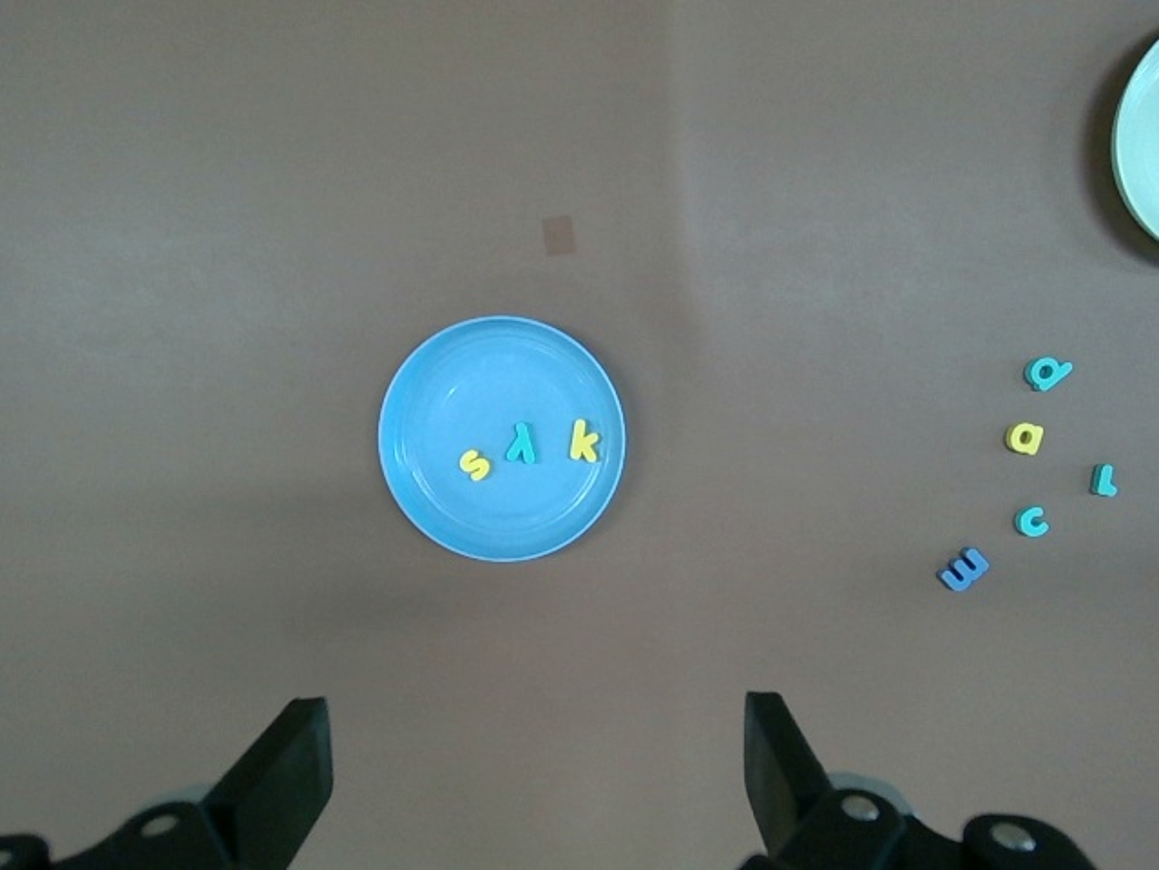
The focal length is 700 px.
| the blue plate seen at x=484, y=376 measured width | 19.9 cm. |
